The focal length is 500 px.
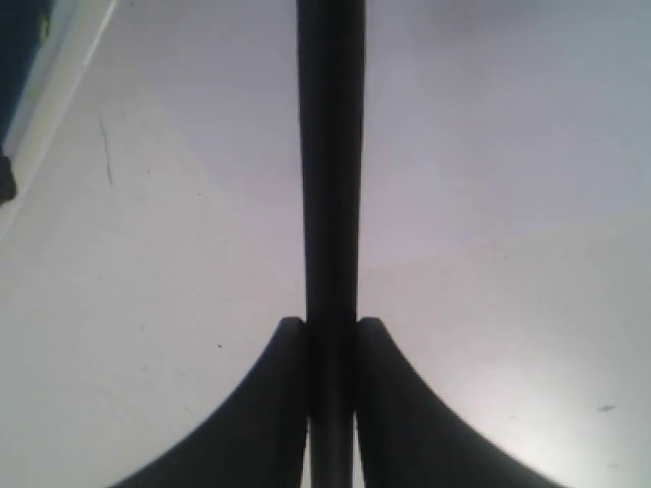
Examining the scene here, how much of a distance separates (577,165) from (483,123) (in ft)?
0.092

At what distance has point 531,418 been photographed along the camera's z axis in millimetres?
207

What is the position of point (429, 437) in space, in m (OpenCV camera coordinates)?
(0.015, 0.030, 0.071)

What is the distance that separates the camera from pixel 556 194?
144 millimetres

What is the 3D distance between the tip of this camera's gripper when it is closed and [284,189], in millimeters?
62

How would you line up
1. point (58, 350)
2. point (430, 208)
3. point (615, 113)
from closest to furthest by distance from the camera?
1. point (615, 113)
2. point (430, 208)
3. point (58, 350)

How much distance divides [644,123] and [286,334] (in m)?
0.103

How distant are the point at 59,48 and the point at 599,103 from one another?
0.472 ft

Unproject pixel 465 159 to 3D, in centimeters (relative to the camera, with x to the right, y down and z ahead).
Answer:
(4.0, -1.8, 14.3)

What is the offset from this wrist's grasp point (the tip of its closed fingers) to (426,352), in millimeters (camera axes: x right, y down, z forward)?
(39, 19, 77)

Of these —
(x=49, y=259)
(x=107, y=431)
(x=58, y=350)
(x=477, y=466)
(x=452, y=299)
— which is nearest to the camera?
(x=477, y=466)

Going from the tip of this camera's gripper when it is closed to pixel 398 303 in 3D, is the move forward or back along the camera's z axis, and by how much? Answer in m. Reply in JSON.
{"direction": "forward", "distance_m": 0.064}

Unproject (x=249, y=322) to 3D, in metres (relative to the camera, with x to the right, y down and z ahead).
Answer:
(-0.031, 0.042, 0.208)

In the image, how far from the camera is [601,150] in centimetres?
13.3

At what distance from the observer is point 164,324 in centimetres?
22.0

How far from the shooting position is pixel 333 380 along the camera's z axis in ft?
0.345

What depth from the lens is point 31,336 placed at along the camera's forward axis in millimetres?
246

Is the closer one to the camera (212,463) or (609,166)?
(212,463)

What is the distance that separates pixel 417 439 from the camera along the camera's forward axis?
0.231 ft

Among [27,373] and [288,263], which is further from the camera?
[27,373]

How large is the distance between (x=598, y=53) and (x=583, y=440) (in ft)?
0.537

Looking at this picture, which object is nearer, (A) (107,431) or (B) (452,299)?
(B) (452,299)

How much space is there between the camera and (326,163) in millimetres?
101

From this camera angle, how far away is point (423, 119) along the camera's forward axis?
0.453 ft

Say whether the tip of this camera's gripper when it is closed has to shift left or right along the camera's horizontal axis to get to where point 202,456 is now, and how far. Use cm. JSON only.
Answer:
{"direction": "left", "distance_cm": 1.7}

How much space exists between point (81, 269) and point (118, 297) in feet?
0.061
